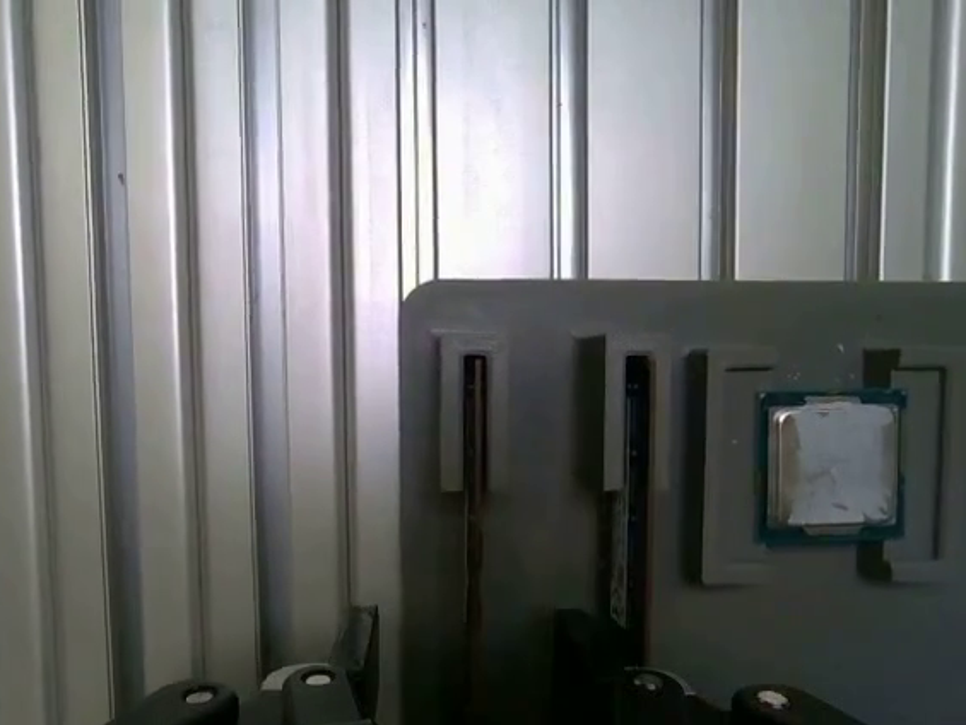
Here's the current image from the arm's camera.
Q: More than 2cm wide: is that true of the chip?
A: Yes.
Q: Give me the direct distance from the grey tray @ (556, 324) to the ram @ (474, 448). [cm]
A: 3.9cm.
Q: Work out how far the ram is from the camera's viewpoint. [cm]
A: 15.2cm.
